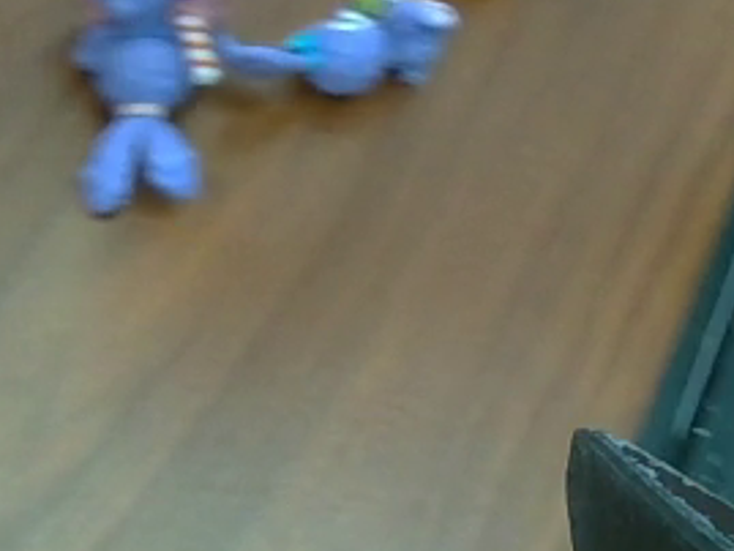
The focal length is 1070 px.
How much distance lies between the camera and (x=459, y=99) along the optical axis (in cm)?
43.8

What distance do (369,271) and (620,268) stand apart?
4.16 inches

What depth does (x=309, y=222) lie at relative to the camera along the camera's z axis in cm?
38.8

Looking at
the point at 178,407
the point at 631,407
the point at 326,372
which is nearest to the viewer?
the point at 178,407

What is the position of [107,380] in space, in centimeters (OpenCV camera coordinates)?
(-8.3, 3.4, 33.7)

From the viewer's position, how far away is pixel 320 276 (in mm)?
379

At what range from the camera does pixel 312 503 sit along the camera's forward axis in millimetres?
340

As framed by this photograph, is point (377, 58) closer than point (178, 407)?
No

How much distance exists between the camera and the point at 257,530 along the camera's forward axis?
0.331m

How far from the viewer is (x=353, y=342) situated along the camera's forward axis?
371 millimetres

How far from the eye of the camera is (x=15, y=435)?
1.051 ft

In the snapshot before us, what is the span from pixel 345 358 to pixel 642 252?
0.139 m

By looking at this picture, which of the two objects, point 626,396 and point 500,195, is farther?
point 500,195

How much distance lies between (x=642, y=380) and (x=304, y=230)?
0.138m

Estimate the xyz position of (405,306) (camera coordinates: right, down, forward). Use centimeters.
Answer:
(1.3, 1.1, 38.4)

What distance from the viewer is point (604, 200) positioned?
437mm

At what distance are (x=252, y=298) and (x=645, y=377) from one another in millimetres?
151

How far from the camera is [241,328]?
1.182 feet

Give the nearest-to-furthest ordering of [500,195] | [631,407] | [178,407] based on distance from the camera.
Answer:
[178,407] < [631,407] < [500,195]

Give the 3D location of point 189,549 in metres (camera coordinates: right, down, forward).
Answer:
(-0.054, 0.083, 0.321)

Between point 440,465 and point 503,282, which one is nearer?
point 440,465

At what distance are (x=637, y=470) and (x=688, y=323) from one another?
313 millimetres

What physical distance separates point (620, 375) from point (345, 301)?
0.108m
